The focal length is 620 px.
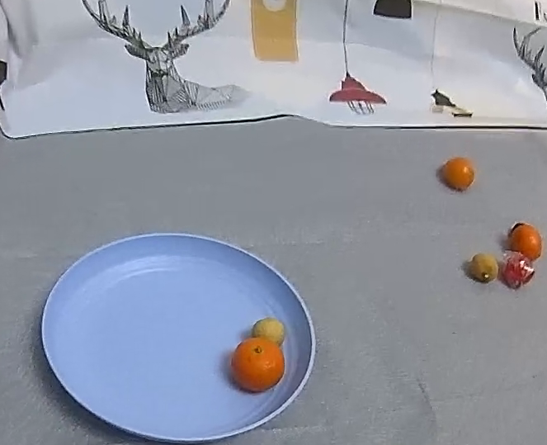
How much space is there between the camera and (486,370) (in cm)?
49.3

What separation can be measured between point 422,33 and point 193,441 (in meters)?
0.686

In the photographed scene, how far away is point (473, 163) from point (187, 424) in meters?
0.519

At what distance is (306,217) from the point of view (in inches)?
23.90

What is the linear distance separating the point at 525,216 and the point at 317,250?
11.33 inches

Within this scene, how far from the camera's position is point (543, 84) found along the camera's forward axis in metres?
0.922

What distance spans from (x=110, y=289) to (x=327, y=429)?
0.201m

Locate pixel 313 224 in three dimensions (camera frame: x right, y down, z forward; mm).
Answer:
(39, 1, 600)

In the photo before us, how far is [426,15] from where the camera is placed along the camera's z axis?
0.833 m

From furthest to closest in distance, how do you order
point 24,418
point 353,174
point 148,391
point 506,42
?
point 506,42
point 353,174
point 148,391
point 24,418

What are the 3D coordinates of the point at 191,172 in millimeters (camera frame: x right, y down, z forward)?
(-83, -53, 635)

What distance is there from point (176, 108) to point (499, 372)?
1.524 ft

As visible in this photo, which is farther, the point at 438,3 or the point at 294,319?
the point at 438,3

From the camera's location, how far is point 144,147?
2.160 ft

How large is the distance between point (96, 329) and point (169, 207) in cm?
17.6

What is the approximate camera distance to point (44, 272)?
482 mm

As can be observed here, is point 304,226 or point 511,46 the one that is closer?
point 304,226

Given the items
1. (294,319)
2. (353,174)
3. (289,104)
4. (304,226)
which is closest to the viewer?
(294,319)

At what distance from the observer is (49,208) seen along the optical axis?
55.2 cm

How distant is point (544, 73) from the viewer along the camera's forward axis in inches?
35.88

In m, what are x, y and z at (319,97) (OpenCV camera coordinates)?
(0.065, -0.166, 0.803)

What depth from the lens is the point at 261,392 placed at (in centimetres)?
42.7

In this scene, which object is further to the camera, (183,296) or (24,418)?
(183,296)
